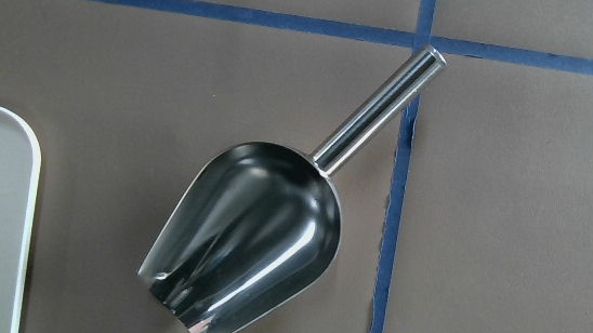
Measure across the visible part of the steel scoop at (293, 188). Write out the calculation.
Real size ≈ 23.5 cm
Edges: (172, 310), (434, 48)
Size in pixels = √((434 − 172)² + (310 − 48)²) = 371 px
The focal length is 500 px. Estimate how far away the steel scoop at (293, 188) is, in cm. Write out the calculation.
Depth = focal length × real size ÷ size in pixels = 500 × 23.5 ÷ 371 = 31.7 cm
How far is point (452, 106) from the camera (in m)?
0.34
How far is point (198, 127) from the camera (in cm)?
34.0
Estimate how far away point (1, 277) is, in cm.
34.3
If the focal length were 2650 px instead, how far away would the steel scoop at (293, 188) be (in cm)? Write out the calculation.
Depth = focal length × real size ÷ size in pixels = 2650 × 23.5 ÷ 371 = 167.9 cm
